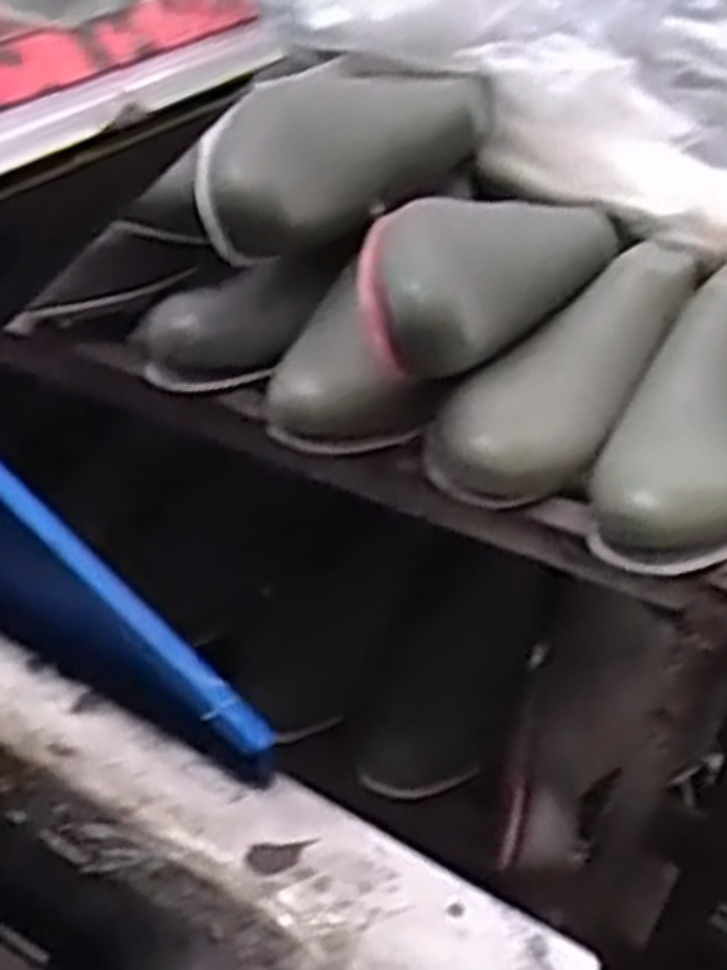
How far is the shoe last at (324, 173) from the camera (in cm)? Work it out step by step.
Endpoints: (193, 199), (490, 103)
Physical span ≈ 17.9 cm
Span in pixels = √((490 - 193)² + (199 - 103)²) = 312 px
Focal length ≈ 1280 px
Depth = focal length × physical span / span in pixels = 1280 × 17.9 / 312 = 73.4 cm
